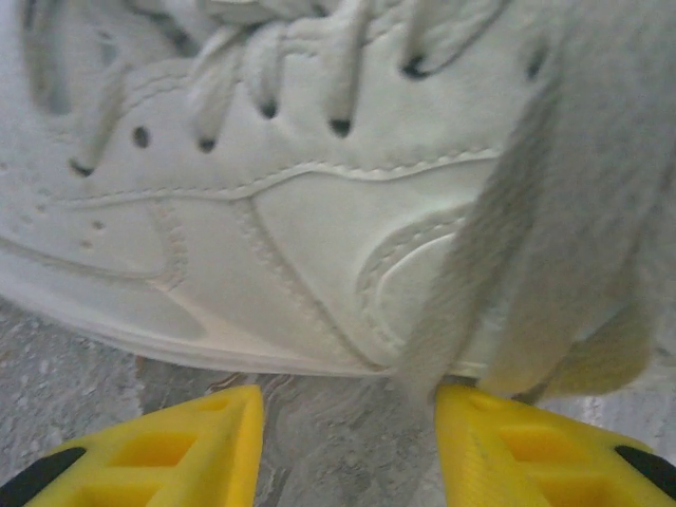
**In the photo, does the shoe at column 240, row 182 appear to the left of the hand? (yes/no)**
Yes

